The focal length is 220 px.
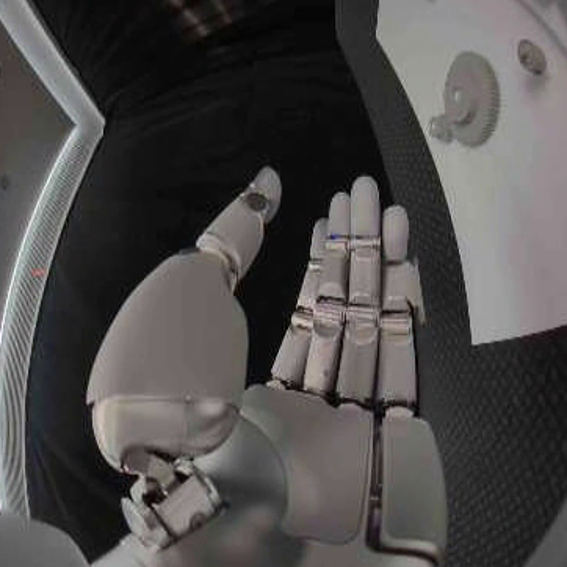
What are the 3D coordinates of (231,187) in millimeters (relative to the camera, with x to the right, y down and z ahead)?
(-178, -265, 694)

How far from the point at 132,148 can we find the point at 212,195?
682 millimetres

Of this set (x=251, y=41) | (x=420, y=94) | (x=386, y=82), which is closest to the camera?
(x=420, y=94)

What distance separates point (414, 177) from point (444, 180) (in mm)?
74

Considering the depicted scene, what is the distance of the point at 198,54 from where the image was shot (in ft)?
3.000

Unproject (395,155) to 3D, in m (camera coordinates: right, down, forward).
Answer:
(0.166, -0.144, 0.268)

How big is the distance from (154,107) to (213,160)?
674 mm

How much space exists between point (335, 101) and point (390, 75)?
579 millimetres

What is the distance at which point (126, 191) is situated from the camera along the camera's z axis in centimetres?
80.8

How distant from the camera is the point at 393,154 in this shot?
0.274 m

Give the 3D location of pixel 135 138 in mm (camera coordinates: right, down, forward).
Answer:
(-809, -640, 897)

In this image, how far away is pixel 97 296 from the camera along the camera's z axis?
0.705 meters

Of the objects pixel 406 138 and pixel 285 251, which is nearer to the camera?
pixel 406 138

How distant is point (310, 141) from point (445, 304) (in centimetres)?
63.5

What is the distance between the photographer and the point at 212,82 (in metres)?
0.862

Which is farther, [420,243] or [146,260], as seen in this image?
[146,260]

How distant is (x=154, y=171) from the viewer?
79.3cm

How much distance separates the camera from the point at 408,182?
24.8 cm

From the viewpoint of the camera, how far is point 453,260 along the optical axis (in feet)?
0.571

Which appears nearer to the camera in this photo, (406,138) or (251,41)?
(406,138)

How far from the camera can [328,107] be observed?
0.696 m

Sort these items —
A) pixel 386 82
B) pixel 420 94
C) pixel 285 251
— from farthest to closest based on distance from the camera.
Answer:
pixel 285 251, pixel 386 82, pixel 420 94

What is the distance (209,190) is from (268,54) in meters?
0.669
